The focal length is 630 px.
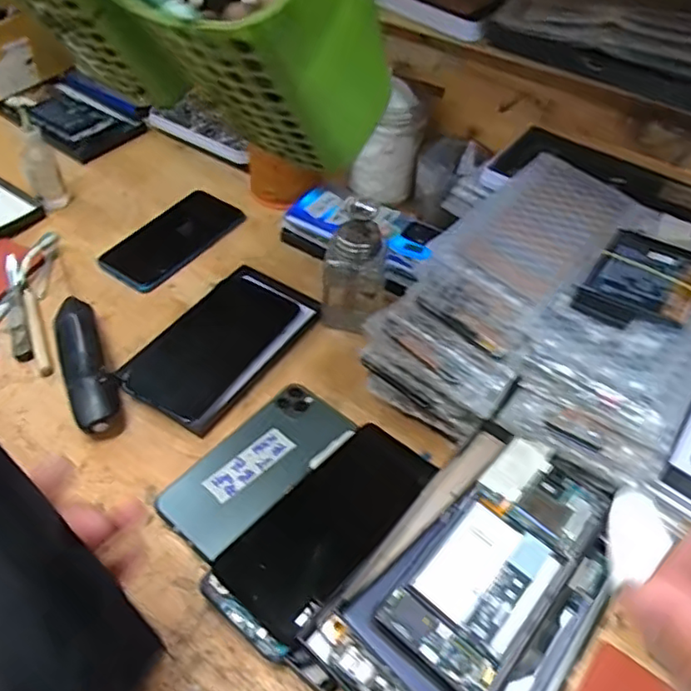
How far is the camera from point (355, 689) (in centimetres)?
35.9

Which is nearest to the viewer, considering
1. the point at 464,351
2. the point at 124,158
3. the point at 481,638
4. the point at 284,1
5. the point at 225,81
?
the point at 284,1

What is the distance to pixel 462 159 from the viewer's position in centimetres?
62.4

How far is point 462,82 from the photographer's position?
2.032 feet

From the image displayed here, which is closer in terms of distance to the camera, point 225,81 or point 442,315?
point 225,81

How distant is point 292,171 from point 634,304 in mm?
375

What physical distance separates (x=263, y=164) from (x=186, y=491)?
1.186ft

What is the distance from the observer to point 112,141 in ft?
2.44

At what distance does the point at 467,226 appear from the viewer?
464 mm

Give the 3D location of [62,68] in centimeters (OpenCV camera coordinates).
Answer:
(-37.4, -36.6, 80.8)

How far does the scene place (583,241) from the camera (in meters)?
0.47

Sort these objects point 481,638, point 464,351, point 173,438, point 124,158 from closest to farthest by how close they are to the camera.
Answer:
point 481,638
point 464,351
point 173,438
point 124,158

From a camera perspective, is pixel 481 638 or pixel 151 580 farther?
pixel 151 580

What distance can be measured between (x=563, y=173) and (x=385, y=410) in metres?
0.24

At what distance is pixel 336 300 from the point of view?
56.6 cm

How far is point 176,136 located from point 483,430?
0.53 metres

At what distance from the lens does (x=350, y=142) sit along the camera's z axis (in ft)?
1.00

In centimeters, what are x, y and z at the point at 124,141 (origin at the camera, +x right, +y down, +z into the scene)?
(-26.9, -24.9, 74.9)

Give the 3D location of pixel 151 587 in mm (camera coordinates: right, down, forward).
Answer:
(-130, 162, 414)

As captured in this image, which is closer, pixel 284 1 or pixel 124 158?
pixel 284 1

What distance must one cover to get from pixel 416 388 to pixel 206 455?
0.555 feet

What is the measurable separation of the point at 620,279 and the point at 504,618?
0.729ft

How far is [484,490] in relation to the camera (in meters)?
0.40
